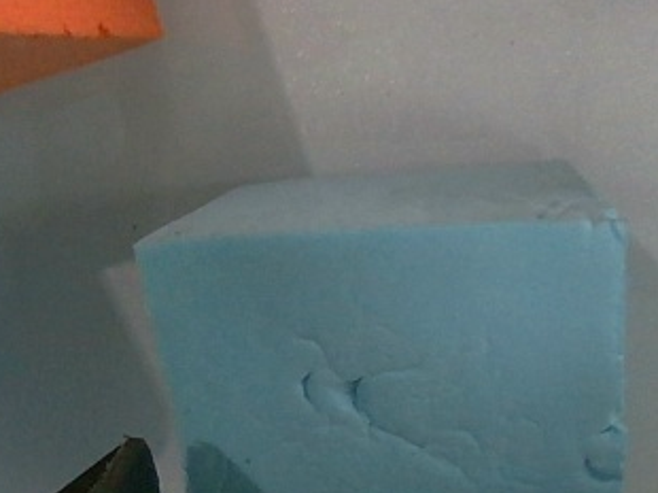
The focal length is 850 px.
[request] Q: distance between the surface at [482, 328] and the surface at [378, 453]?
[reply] 21 millimeters.
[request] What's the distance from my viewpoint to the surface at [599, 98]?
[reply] 157 millimeters.
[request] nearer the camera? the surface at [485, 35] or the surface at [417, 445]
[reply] The surface at [417, 445].
